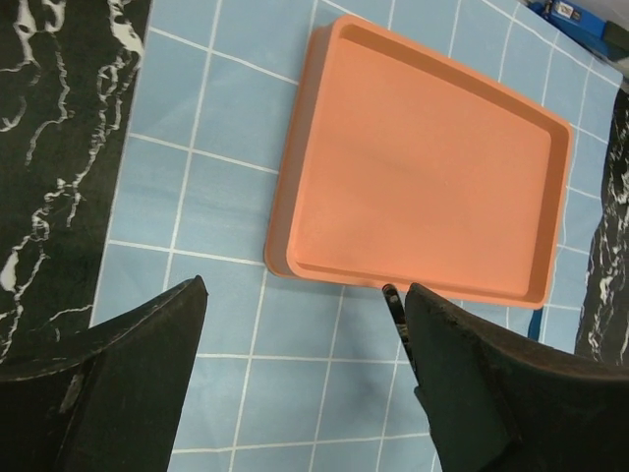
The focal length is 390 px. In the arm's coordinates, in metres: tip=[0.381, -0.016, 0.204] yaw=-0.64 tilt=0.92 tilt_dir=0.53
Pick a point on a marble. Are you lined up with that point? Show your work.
Marble: pixel (71, 58)
Spot straight below the gripper: (203, 250)
Gap right in the picture ≈ -0.091 m
Gap up in the picture ≈ 0.139 m
Picture right, in the arm's axes = (cos(yaw), sin(yaw)) = (cos(-0.64), sin(-0.64)) = (0.802, -0.597)
Picture up, in the arm's axes = (-sin(yaw), cos(yaw)) = (0.597, 0.802)
Move = gap right × picture right + gap up × picture up = -0.091 × (0.802, -0.597) + 0.139 × (0.597, 0.802) = (0.010, 0.166) m
Target = tip + move = (0.381, -0.016) + (0.010, 0.166) = (0.391, 0.150) m
Distance to move = √(0.010² + 0.166²) = 0.166 m
Lined up (within 0.02 m)? 0.166 ≥ 0.02, so no
